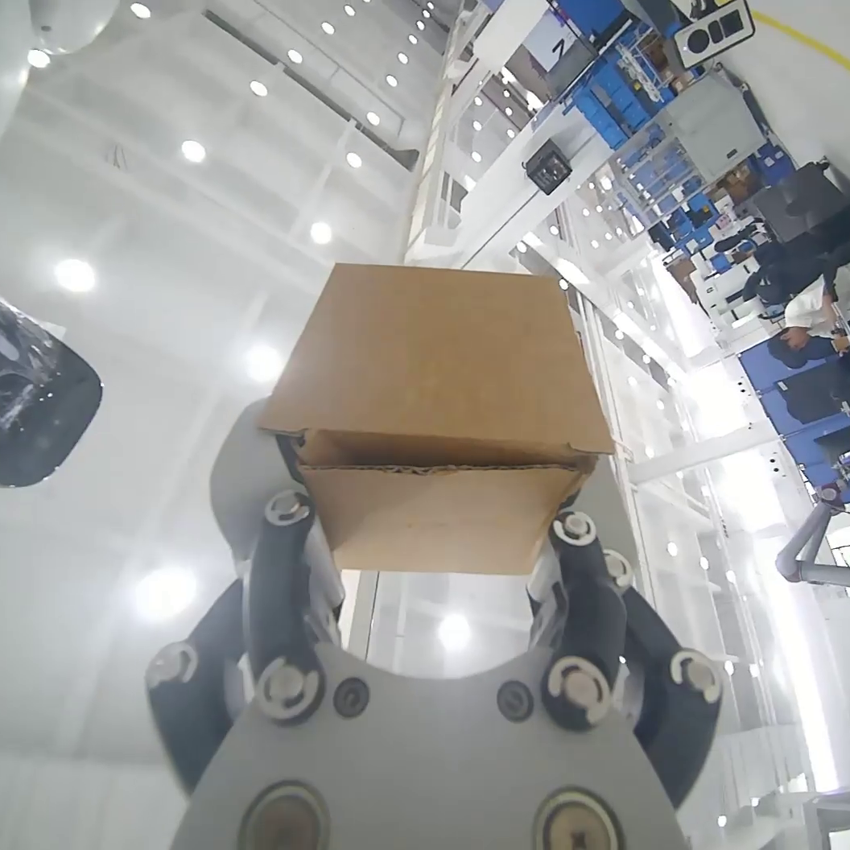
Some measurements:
Could you tell me the width of the small brown corrugated cardboard carton? Give it in inches. Roughly is fine. Tell me briefly.
Something like 3 inches.
